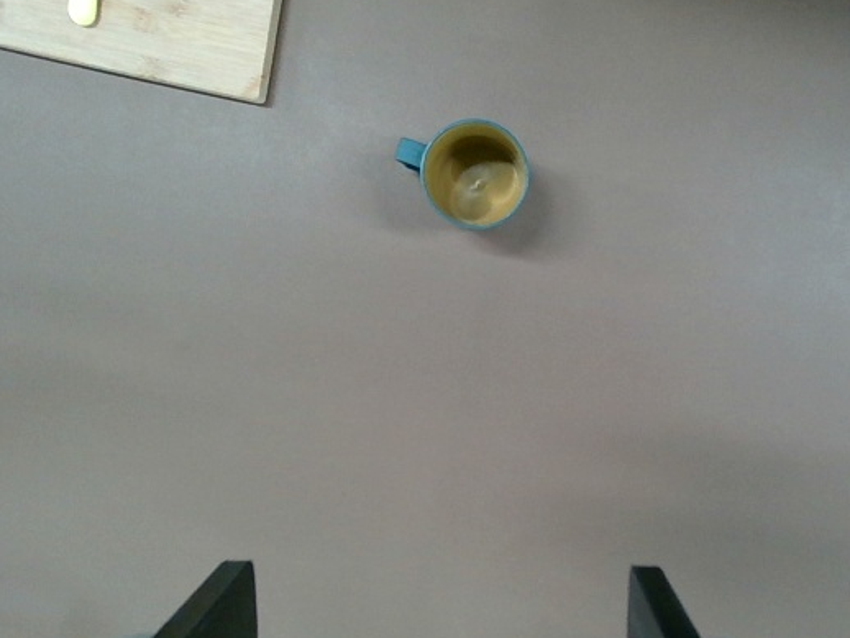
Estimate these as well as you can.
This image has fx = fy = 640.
how much do we translate the arm in the plane at right angles to the fingers to target the cup
A rough figure will do. Reply in plain English. -> Translate 0 mm to the right and 169 mm up.
What's the lateral misalignment of the handle near (411,150) relative to the jaws? A rough figure will do. Reply in plain English. -> My estimate is 47 mm to the left.
how far ahead along the gripper direction is the cup
A rough figure will do. Reply in plain English. -> Close to 410 mm.
Measure how far the handle near (411,150) sits above or below the gripper's centerline in the wrist view. A rough figure will do. Reply in plain English. -> You need 175 mm up.
